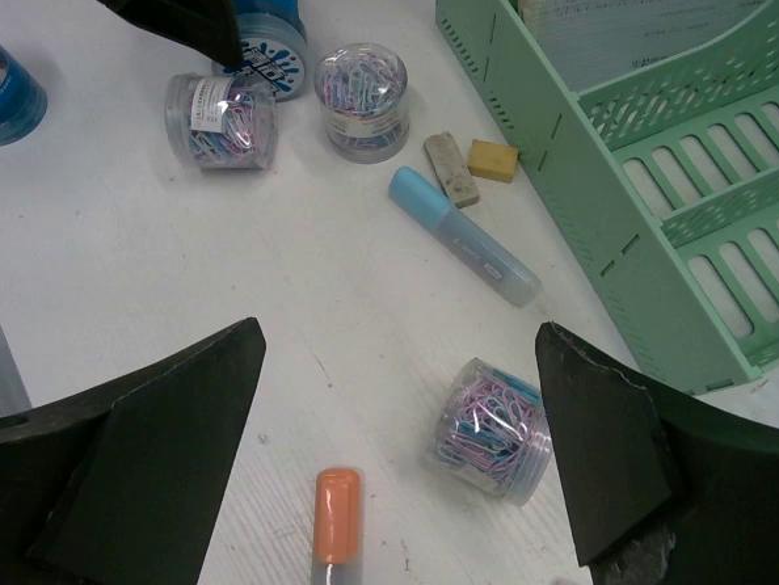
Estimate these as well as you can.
**To give the blue marker at (x=415, y=194) more sideways clearance from the blue jar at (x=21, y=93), which way should the blue marker at (x=415, y=194) be slid in the image, right or left?**
Right

**If the robot kept only the right half of the image, would the blue jar still be visible?**
No

